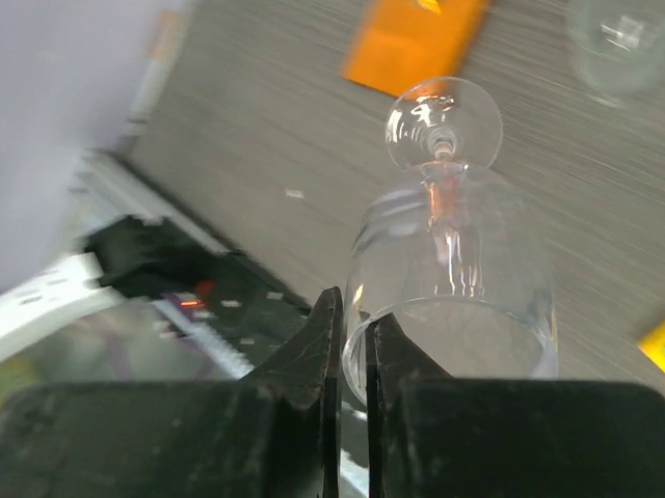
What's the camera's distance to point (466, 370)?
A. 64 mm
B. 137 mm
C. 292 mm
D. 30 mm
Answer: B
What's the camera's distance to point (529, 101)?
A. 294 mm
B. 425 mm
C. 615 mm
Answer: B
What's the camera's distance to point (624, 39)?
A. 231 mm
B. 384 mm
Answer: B
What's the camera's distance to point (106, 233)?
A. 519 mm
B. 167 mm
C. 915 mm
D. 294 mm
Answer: A
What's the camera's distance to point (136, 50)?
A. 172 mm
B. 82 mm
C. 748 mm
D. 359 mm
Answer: C
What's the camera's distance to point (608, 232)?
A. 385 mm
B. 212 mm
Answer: A
